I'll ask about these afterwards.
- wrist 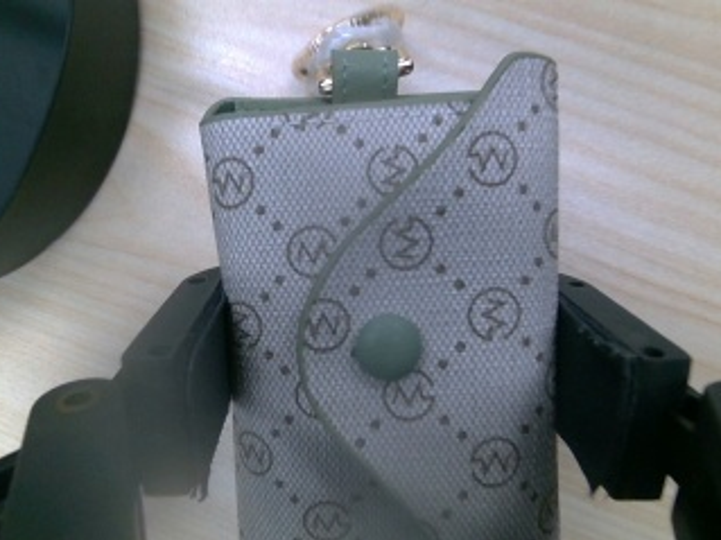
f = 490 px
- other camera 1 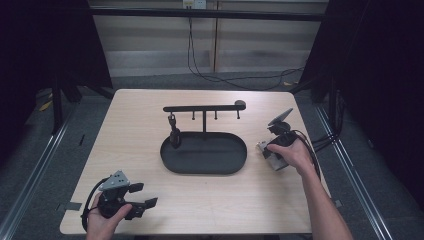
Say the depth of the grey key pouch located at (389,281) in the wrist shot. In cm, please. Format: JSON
{"value_cm": 8}
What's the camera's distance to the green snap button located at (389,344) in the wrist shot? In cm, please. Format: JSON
{"value_cm": 8}
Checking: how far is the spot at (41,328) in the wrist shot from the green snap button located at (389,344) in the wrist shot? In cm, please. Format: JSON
{"value_cm": 12}
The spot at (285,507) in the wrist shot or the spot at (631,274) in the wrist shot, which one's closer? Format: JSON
{"value": "spot at (285,507) in the wrist shot"}
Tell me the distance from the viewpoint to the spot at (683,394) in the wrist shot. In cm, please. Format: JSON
{"value_cm": 7}
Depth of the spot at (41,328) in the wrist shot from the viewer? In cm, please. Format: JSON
{"value_cm": 14}
